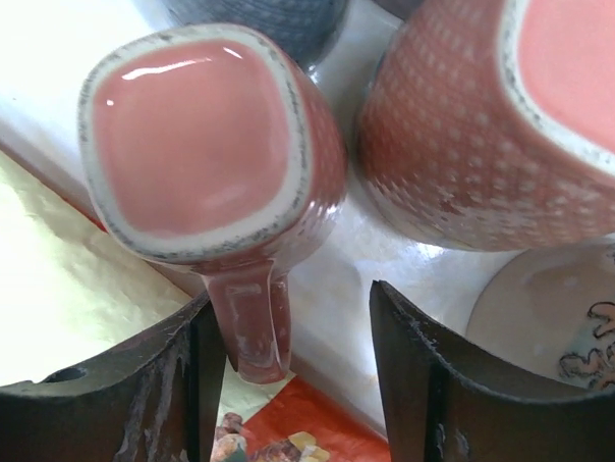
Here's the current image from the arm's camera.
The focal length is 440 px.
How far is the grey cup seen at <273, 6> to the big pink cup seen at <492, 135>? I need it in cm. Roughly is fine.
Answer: about 9 cm
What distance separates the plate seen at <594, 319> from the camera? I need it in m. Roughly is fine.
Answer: about 0.11 m
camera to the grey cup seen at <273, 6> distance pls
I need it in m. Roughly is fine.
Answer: about 0.14 m
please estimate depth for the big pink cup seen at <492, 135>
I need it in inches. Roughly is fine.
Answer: about 3 in
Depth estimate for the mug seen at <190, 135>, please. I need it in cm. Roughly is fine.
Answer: about 8 cm
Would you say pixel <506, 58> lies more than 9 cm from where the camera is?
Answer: no
